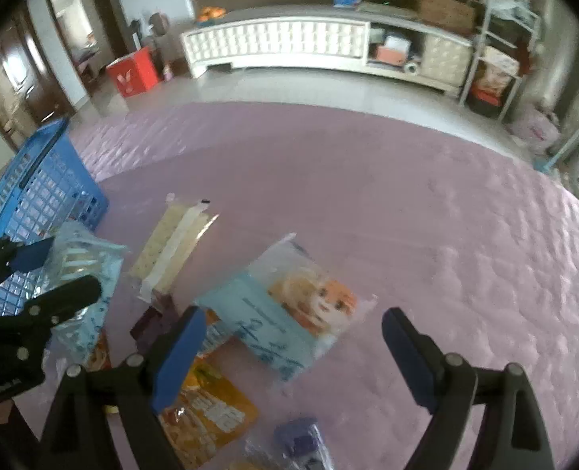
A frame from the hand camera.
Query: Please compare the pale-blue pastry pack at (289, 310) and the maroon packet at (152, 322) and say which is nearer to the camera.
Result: pale-blue pastry pack
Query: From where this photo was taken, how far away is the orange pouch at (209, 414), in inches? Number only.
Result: 5.2
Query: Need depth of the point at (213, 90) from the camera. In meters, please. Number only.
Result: 1.239
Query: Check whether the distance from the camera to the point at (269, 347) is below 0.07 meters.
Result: no
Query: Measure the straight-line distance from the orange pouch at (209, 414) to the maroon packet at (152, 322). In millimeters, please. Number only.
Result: 83
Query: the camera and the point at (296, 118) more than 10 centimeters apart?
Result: yes
